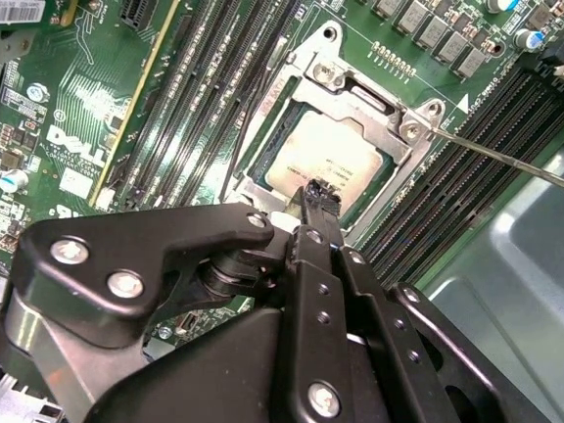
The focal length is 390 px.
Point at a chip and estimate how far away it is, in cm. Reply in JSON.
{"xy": [327, 149], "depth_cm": 16.9}
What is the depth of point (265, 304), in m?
0.11
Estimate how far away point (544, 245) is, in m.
0.17
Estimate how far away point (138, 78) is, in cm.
16.1
